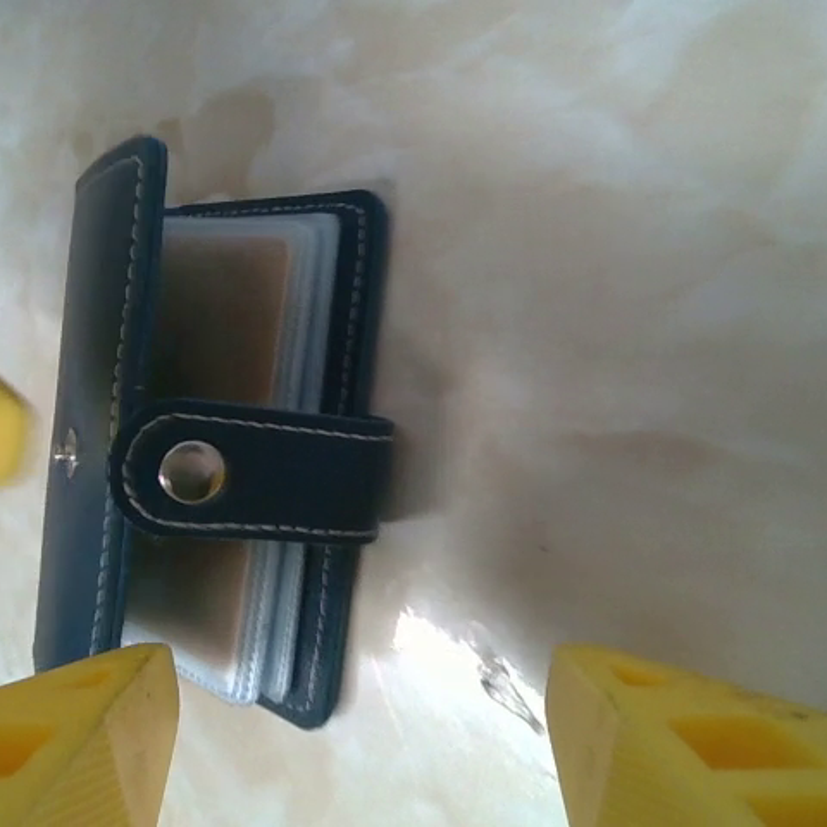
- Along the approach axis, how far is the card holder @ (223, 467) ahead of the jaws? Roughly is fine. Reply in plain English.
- The along-axis distance from the fingertips to the card holder works out to 1 in.
